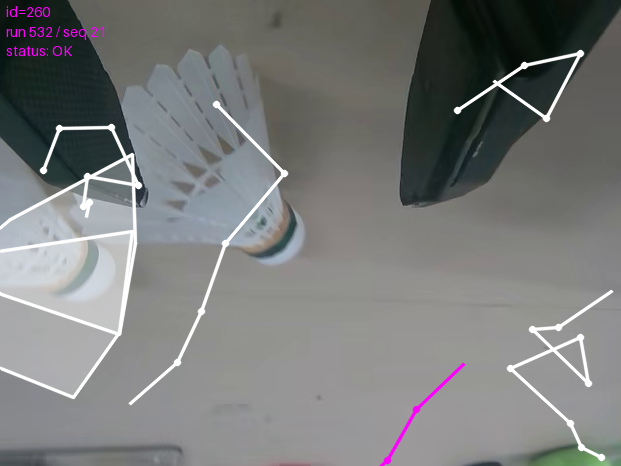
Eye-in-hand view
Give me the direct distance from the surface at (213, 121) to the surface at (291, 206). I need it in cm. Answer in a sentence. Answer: That's roughly 5.2 cm.
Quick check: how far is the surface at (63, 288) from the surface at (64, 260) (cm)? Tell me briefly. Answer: About 1.4 cm.
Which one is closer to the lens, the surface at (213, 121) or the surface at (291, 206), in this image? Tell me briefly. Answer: The surface at (213, 121), it seems.
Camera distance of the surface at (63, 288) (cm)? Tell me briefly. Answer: Close to 16.1 cm.
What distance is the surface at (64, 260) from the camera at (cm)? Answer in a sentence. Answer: I'd estimate 15.5 cm.
